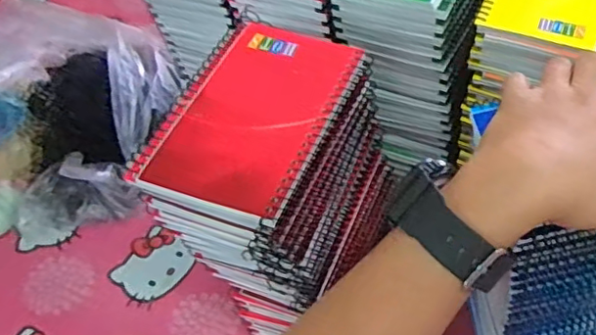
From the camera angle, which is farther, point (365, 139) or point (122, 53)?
point (122, 53)

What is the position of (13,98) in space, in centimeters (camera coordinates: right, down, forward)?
(-31.5, -7.7, 78.0)

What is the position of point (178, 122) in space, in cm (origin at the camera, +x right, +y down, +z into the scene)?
(-6.6, -2.6, 37.5)

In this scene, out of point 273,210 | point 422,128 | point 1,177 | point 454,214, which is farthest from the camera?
point 1,177

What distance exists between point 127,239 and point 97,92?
205mm

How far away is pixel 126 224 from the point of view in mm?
695

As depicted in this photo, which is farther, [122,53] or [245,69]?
[122,53]

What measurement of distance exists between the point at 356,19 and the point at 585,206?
0.257 metres

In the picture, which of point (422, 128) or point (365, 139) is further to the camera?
point (422, 128)

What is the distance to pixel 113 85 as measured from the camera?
72.1 cm

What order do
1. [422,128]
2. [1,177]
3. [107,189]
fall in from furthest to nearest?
[1,177]
[107,189]
[422,128]

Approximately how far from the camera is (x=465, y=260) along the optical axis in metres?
0.253

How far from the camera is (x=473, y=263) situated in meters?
0.252

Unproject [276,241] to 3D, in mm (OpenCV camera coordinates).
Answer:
(-10, 42, 339)

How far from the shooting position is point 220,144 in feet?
1.187

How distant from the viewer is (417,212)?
0.876 ft

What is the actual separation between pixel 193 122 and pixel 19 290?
40.7 centimetres

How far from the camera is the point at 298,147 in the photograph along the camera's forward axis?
344 millimetres

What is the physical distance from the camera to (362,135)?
0.427 metres

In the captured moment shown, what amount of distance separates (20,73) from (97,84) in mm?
82

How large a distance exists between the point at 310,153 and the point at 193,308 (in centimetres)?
32.6

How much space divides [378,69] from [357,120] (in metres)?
0.070

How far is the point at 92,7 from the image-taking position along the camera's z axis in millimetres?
1063
